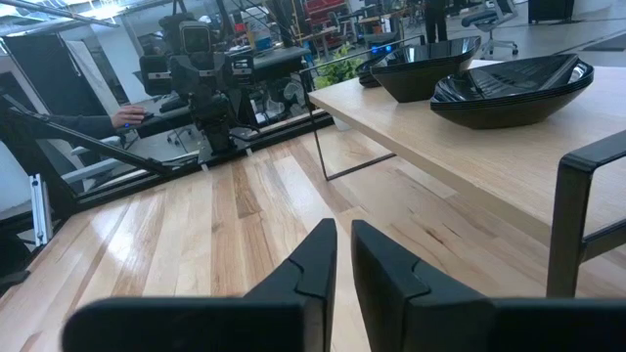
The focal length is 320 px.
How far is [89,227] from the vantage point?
1.949 feet

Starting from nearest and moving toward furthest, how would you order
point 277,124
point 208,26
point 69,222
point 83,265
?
point 83,265
point 208,26
point 69,222
point 277,124

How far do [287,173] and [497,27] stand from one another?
462.6 centimetres

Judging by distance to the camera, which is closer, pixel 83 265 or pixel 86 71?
pixel 83 265

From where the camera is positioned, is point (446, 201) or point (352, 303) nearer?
point (352, 303)

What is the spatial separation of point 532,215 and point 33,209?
2.526ft

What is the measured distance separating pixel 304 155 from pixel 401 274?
1.916 ft

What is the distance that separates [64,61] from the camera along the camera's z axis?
125.71 inches

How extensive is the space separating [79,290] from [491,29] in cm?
485.1

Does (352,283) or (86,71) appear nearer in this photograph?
(352,283)

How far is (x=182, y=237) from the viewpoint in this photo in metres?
0.475

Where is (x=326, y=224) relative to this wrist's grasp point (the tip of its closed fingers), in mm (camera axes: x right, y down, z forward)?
(-6, -3, -9)

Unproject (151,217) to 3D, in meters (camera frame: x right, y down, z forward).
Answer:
(-0.293, 0.074, 0.565)

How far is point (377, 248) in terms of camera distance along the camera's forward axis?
0.081m

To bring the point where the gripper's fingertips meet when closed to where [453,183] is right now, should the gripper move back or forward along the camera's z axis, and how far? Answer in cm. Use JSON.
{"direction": "forward", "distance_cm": 6.1}

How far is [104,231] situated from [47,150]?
0.762 feet

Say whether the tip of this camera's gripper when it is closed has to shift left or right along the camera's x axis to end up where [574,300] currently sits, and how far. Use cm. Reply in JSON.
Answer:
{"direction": "right", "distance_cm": 1.9}

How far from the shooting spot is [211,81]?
551mm

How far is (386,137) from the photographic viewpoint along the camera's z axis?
0.799 ft

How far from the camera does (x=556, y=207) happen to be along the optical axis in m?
0.117

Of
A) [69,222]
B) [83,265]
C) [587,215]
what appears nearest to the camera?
[587,215]

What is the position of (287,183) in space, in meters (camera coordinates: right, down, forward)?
(-0.046, 0.011, 0.555)

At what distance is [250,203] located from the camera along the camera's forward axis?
51.6 cm

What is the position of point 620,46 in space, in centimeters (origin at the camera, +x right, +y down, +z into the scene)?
(274.6, -116.4, 278.7)

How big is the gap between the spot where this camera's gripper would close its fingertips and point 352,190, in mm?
373

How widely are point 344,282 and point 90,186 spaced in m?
0.725

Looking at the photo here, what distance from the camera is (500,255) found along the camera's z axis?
0.987ft
